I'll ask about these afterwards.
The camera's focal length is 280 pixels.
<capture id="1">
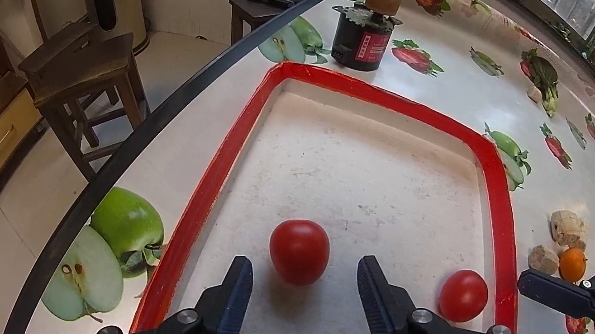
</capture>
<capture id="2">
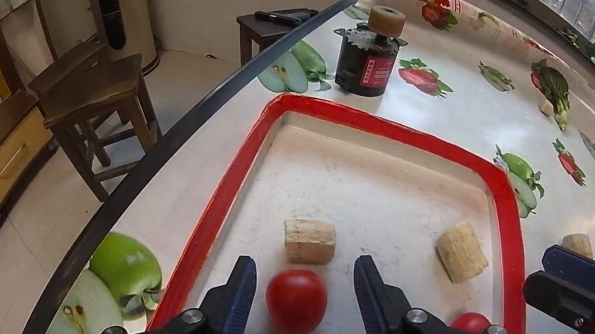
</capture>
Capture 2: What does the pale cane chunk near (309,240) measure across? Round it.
3cm

